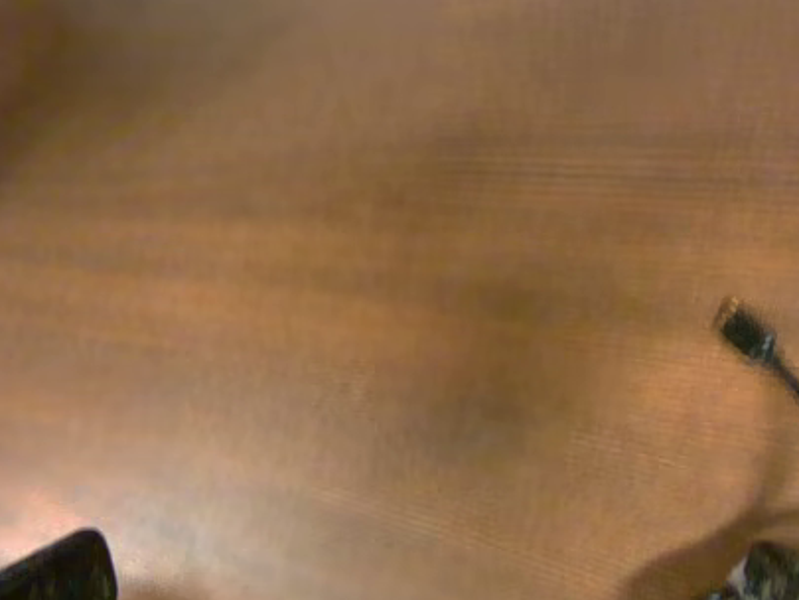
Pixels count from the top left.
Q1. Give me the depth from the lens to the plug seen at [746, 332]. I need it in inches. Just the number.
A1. 10.8

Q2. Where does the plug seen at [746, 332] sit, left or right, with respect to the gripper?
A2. right

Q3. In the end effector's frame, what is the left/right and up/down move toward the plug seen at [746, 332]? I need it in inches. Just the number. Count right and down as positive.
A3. (5.3, 1.6)

